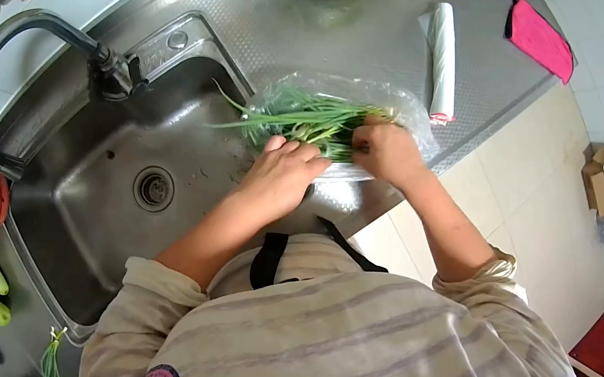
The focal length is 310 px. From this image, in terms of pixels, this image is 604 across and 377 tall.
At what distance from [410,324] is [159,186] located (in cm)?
70.2

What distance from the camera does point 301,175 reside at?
0.371 metres

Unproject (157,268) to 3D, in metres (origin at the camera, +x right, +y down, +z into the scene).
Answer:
(-0.146, 0.079, 0.281)

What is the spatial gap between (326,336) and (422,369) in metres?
0.075

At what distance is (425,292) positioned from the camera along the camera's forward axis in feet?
0.780

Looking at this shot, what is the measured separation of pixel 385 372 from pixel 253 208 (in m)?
0.219

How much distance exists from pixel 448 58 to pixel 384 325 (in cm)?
50.5

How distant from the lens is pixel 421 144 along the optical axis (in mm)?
453

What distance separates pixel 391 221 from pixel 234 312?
1208 mm

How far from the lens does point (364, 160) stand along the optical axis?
43.9 centimetres

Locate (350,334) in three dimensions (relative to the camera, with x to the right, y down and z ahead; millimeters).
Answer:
(35, 106, 206)

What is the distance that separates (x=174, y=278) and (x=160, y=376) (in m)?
0.110

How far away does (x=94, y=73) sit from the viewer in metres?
0.394

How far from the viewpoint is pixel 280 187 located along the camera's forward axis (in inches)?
13.94

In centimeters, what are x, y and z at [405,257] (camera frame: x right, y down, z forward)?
(40.6, 26.7, 114.1)

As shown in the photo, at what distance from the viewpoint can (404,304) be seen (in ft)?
0.730

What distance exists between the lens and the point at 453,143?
1.769 feet

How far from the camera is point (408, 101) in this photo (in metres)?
0.409
